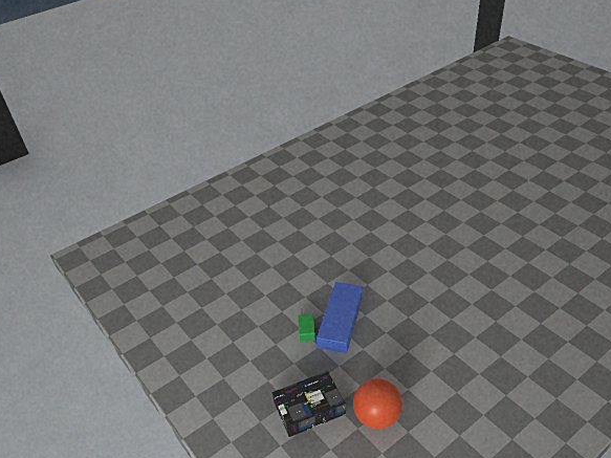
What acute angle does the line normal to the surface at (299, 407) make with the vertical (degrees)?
0 deg
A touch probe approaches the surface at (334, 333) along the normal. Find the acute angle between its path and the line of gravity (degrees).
0 deg
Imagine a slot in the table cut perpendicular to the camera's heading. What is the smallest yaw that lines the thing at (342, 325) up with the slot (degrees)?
74 deg
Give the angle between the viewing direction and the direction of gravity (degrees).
49 deg
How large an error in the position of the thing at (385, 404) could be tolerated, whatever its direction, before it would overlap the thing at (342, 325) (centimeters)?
8.5 centimeters
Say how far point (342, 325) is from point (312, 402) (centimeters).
14.6 centimeters
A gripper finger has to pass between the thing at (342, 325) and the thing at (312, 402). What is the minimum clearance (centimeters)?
5.6 centimeters
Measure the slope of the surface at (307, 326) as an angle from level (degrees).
1 deg
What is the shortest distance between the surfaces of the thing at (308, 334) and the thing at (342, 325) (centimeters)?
0.6 centimeters
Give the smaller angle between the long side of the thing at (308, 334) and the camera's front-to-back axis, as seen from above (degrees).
0 deg
